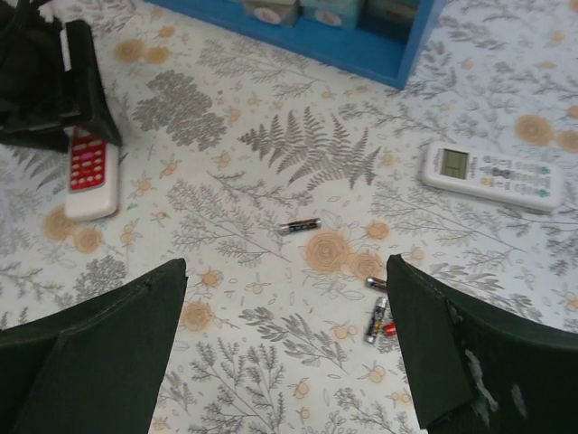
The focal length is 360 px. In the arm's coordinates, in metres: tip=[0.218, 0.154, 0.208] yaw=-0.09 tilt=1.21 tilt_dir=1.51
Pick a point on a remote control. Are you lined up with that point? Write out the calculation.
Remote control: at (497, 176)
Going straight down, the gripper lands at: (306, 310)
Gap right in the picture ≈ 0.190 m
Gap up in the picture ≈ 0.124 m
Picture right, in the arm's axes = (cos(yaw), sin(yaw)) = (cos(-0.09), sin(-0.09)) = (0.996, -0.090)
Picture up, in the arm's axes = (-sin(yaw), cos(yaw)) = (0.090, 0.996)
Move = gap right · picture right + gap up · picture up = 0.190 · (0.996, -0.090) + 0.124 · (0.090, 0.996) = (0.200, 0.106) m
New position = tip + move = (0.218, 0.154) + (0.200, 0.106) = (0.418, 0.260) m
Length of the move = √(0.200² + 0.106²) = 0.226 m
Lined up (within 0.02 m)? 0.226 ≥ 0.02, so no
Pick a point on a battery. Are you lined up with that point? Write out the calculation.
Battery: at (374, 327)
Going straight down, the gripper lands at: (306, 310)
Gap right in the picture ≈ 0.062 m
Gap up in the picture ≈ -0.016 m
Picture right, in the arm's axes = (cos(yaw), sin(yaw)) = (cos(-0.09), sin(-0.09)) = (0.996, -0.090)
Picture up, in the arm's axes = (-sin(yaw), cos(yaw)) = (0.090, 0.996)
Move = gap right · picture right + gap up · picture up = 0.062 · (0.996, -0.090) + (-0.016) · (0.090, 0.996) = (0.060, -0.022) m
New position = tip + move = (0.218, 0.154) + (0.060, -0.022) = (0.278, 0.132) m
Length of the move = √(0.060² + (-0.022)²) = 0.064 m
Lined up (within 0.02 m)? 0.064 ≥ 0.02, so no
